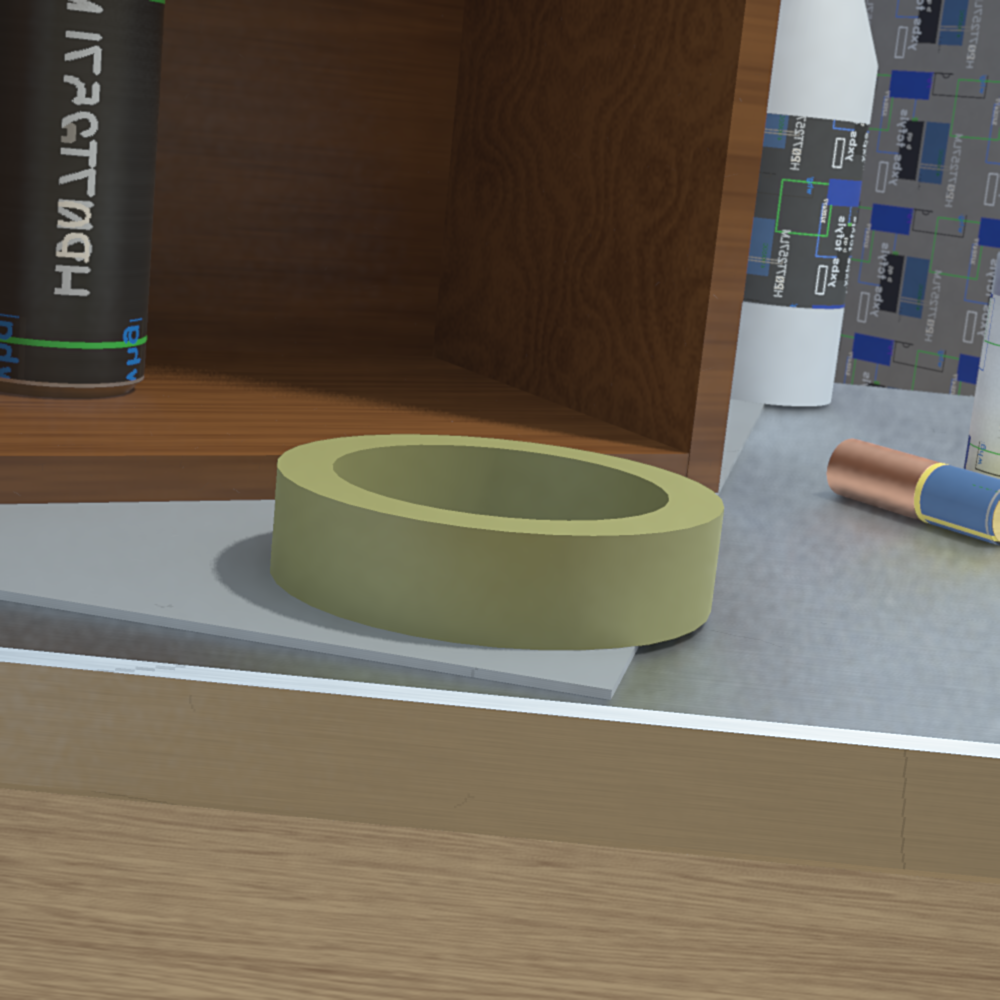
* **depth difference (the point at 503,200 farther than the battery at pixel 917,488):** 10 centimeters
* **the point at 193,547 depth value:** 41 centimeters
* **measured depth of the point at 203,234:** 62 centimeters
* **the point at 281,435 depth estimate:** 49 centimeters
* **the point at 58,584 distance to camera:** 37 centimeters
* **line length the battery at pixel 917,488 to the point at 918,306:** 408 centimeters
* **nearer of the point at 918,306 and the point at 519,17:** the point at 519,17
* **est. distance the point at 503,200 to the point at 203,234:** 11 centimeters
